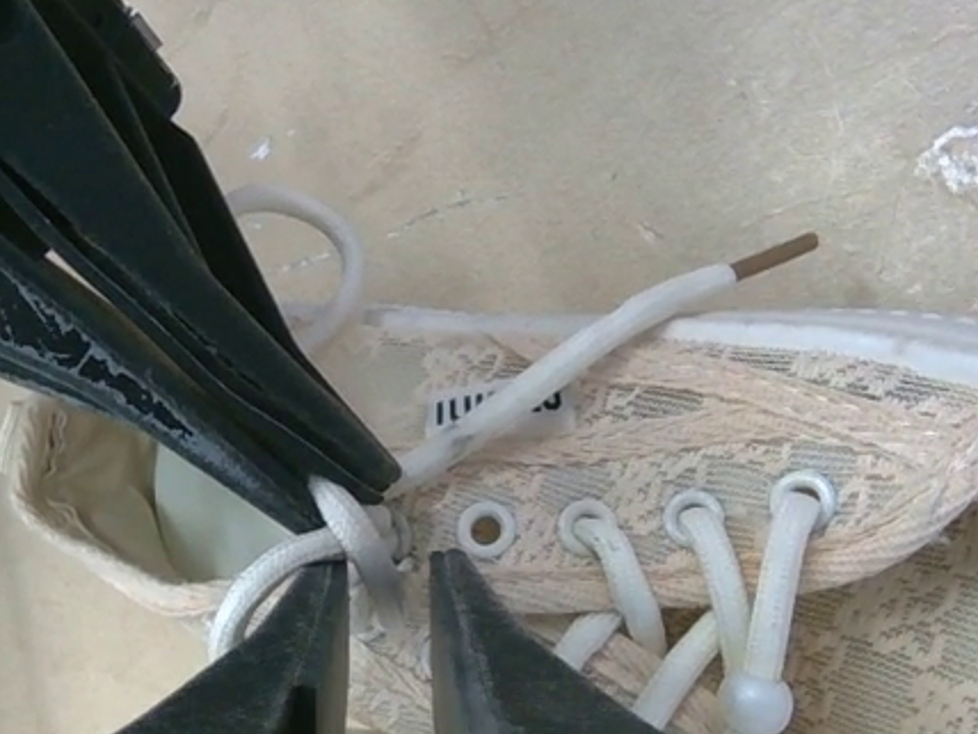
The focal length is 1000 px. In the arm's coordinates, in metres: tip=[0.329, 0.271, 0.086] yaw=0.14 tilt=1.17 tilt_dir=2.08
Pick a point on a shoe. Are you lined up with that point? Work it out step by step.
Shoe: pixel (860, 527)
Spot straight below the gripper: (386, 566)
Error right in the image ≈ 0.059 m
Error up in the image ≈ 0.005 m
Image right, in the arm's axes = (cos(yaw), sin(yaw)) = (cos(0.14), sin(0.14)) = (0.990, 0.140)
Image up, in the arm's axes = (-sin(yaw), cos(yaw)) = (-0.140, 0.990)
Move = error right × image right + error up × image up = 0.059 × (0.990, 0.140) + 0.005 × (-0.140, 0.990) = (0.058, 0.013) m
New position = tip + move = (0.329, 0.271) + (0.058, 0.013) = (0.387, 0.284) m
Length of the move = √(0.058² + 0.013²) = 0.059 m
Lined up (within 0.02 m)? 0.059 ≥ 0.02, so no
